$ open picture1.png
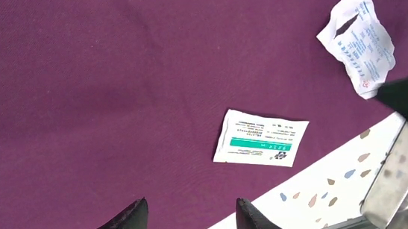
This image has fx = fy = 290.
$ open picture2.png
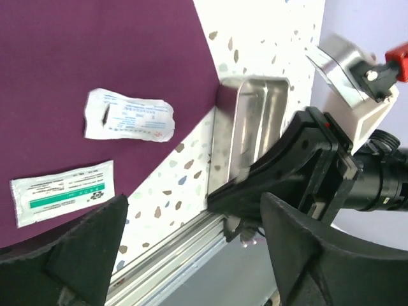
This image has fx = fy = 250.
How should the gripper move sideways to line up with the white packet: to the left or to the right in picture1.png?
right
